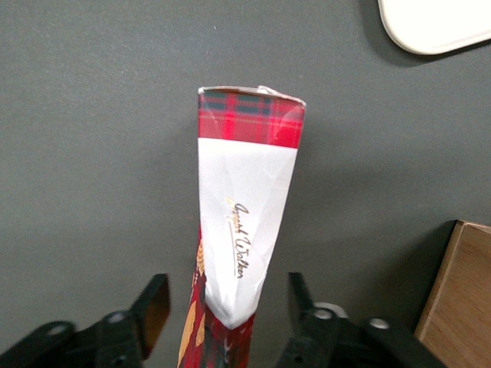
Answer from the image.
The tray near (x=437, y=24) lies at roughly 7.5 in from the camera.
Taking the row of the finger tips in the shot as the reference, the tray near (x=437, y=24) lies above it.
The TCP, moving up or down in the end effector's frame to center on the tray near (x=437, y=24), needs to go 5.9 in up.
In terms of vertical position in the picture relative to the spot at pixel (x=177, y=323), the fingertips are further up.
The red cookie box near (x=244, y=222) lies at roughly 4.5 in from the camera.
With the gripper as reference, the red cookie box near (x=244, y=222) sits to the right.
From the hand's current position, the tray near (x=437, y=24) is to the right.
